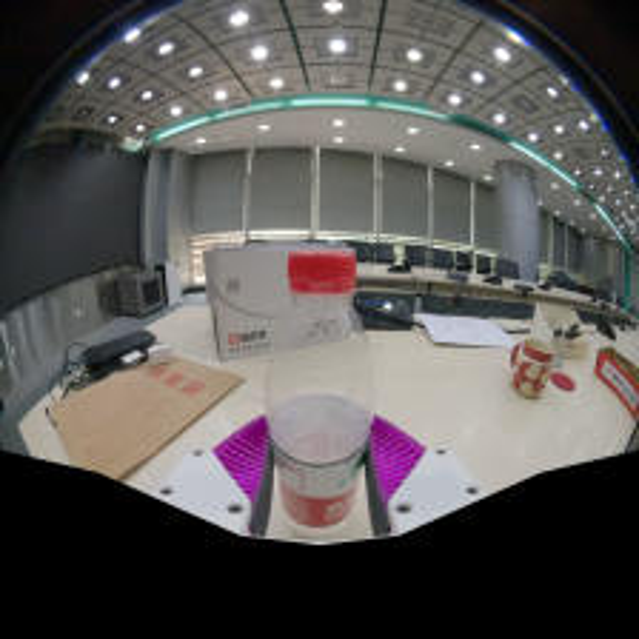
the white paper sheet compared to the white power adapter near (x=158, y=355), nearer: white power adapter
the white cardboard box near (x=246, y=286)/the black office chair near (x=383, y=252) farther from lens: black office chair
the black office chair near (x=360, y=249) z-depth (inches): 184
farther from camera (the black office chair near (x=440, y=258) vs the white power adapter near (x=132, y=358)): black office chair
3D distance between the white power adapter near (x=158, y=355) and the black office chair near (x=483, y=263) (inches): 266
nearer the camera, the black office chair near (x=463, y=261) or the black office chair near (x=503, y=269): black office chair near (x=503, y=269)
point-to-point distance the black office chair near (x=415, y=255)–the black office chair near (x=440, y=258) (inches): 27
